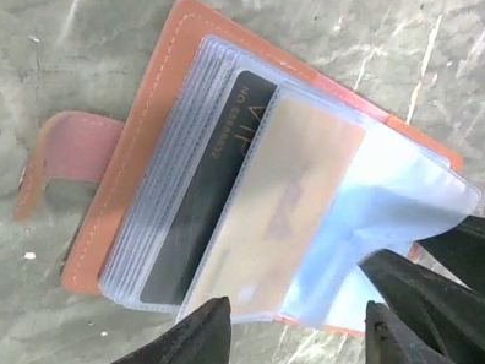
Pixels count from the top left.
1. Split the photo with one vertical cut so the gold credit card at (x=306, y=141) and the black VIP credit card at (x=199, y=213) land in different parts: is the black VIP credit card at (x=199, y=213) in the left or right part?
left
2. Were the gold credit card at (x=306, y=141) swapped with the black VIP credit card at (x=199, y=213), would the gold credit card at (x=306, y=141) move toward the left side of the frame?
yes
